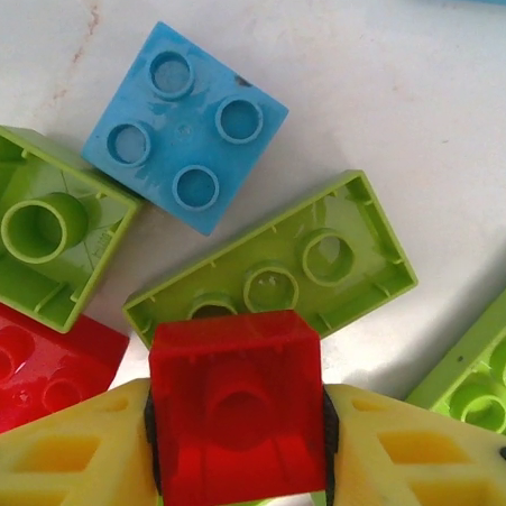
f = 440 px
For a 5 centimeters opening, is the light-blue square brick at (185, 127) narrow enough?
yes

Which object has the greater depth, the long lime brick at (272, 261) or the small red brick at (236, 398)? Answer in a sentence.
Between the long lime brick at (272, 261) and the small red brick at (236, 398), the more distant from the lens is the long lime brick.

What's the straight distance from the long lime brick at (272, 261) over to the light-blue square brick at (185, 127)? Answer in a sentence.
The light-blue square brick at (185, 127) lies at a distance from the long lime brick at (272, 261) of about 3.7 centimeters.

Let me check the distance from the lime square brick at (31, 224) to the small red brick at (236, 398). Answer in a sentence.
The straight-line distance between the lime square brick at (31, 224) and the small red brick at (236, 398) is 5.7 centimeters.

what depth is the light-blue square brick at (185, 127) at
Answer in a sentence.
The light-blue square brick at (185, 127) lies at roughly 9.0 centimeters from the camera.

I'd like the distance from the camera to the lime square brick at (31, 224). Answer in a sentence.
The lime square brick at (31, 224) sits 9.5 centimeters from the camera.

